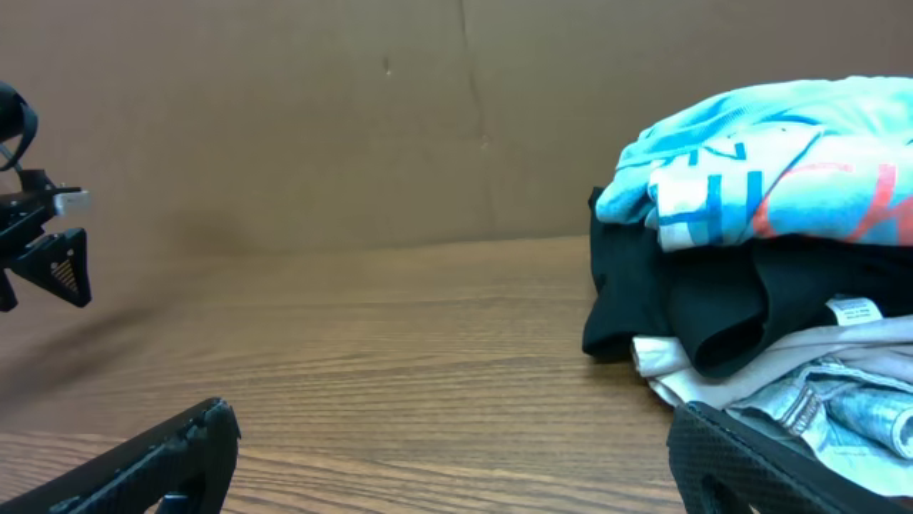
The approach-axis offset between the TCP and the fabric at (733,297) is 17.0 centimeters.
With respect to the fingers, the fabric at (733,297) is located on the right.
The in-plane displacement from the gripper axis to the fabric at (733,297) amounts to 16.8 centimeters to the right and 6.7 centimeters down.
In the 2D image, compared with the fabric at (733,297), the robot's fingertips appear lower.
